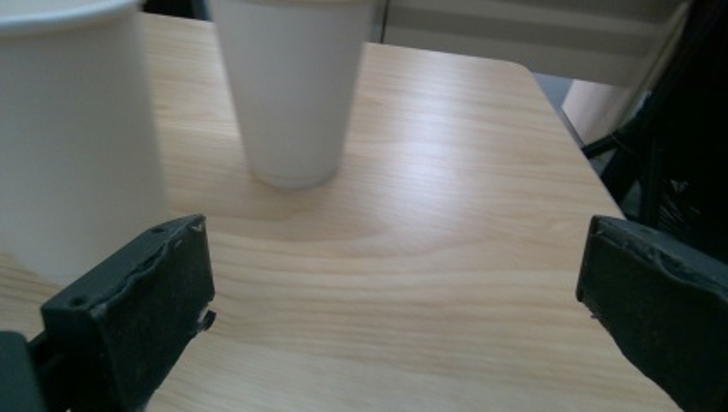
- I'd like the distance from the camera to the spot at pixel 376,201. No need to be exact.
- 9 inches
- Please estimate how far the spot at pixel 426,351 lies from the spot at pixel 512,162. No need to be exact.
- 7 inches
- Distance from the spot at pixel 376,201 to the spot at pixel 483,339? No need to be exact.
- 4 inches
- is the spot at pixel 215,222 behind the spot at pixel 512,162 depth-wise
- no
- What is the distance between the camera and the spot at pixel 704,19? No need to be exact.
- 41 inches
- If I drew a straight line from the spot at pixel 215,222 to the spot at pixel 285,357, how long would it be? No need to be exact.
- 3 inches
- What distance separates the spot at pixel 426,351 from the camera? No need to be exact.
- 6 inches
